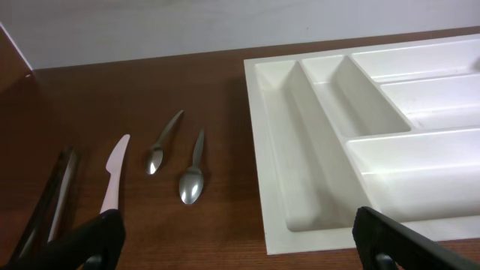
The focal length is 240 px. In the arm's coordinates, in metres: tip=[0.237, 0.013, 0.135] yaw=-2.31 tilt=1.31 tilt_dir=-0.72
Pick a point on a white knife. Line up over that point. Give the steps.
White knife: pixel (115, 160)
Going straight down, the gripper lands: below the picture
Gap right in the picture: about -0.184 m
Gap up in the picture: about 0.178 m
Picture right, in the arm's axes = (cos(yaw), sin(yaw)) = (cos(-2.31), sin(-2.31)) = (-0.674, -0.739)
Picture up, in the arm's axes = (-sin(yaw), cos(yaw)) = (0.739, -0.674)
Move = gap right * picture right + gap up * picture up = -0.184 * (-0.674, -0.739) + 0.178 * (0.739, -0.674) = (0.256, 0.016) m
New position = tip + move = (0.237, 0.013) + (0.256, 0.016) = (0.493, 0.029) m
Distance to move = sqrt(0.256^2 + 0.016^2) = 0.256 m
Lined up already (within 0.02 m)? 0.256 >= 0.02, so no
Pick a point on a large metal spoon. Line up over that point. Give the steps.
Large metal spoon: pixel (190, 187)
Going straight down, the gripper lands: below the picture
Gap right in the picture: about -0.067 m
Gap up in the picture: about 0.119 m
Picture right, in the arm's axes = (cos(yaw), sin(yaw)) = (cos(-2.31), sin(-2.31)) = (-0.674, -0.739)
Picture up, in the arm's axes = (-sin(yaw), cos(yaw)) = (0.739, -0.674)
Move = gap right * picture right + gap up * picture up = -0.067 * (-0.674, -0.739) + 0.119 * (0.739, -0.674) = (0.133, -0.031) m
New position = tip + move = (0.237, 0.013) + (0.133, -0.031) = (0.370, -0.018) m
Distance to move = sqrt(0.133^2 + (-0.031)^2) = 0.137 m
Lined up already (within 0.02 m)? 0.137 >= 0.02, so no
